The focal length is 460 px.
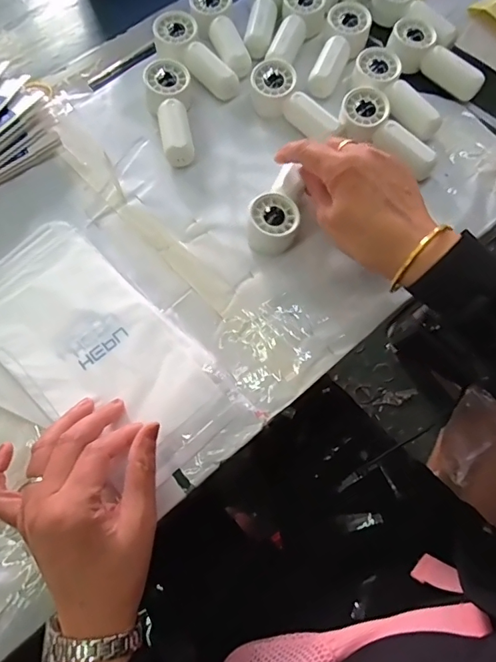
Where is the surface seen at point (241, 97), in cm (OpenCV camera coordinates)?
(-0.7, -24.9, 49.6)

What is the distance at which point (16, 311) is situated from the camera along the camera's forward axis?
0.411 m

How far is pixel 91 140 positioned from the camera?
47.5 centimetres

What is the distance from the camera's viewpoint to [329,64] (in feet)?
1.567

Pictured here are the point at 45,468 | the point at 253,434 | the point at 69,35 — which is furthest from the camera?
the point at 69,35

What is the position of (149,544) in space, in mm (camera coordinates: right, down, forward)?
(-66, 143, 312)

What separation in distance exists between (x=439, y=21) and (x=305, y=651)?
623mm

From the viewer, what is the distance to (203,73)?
48.6 centimetres

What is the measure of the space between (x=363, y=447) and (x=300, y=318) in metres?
0.210

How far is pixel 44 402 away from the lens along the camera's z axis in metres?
0.381

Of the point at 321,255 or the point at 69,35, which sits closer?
the point at 321,255

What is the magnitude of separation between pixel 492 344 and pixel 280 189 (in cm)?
22.4

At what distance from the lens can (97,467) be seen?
0.315 meters

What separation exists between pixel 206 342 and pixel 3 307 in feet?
0.601

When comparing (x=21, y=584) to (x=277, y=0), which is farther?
(x=277, y=0)

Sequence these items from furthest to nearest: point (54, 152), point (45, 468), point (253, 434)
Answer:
1. point (54, 152)
2. point (253, 434)
3. point (45, 468)

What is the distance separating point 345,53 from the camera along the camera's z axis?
49.9 centimetres

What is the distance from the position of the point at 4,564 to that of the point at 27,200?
1.055 feet

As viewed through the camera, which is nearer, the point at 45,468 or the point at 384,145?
the point at 45,468

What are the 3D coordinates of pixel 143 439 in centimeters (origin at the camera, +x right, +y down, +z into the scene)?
(-7.4, 7.7, 33.0)

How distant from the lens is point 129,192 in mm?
457

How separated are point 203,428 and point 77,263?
19.5 centimetres

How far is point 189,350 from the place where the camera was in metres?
0.395
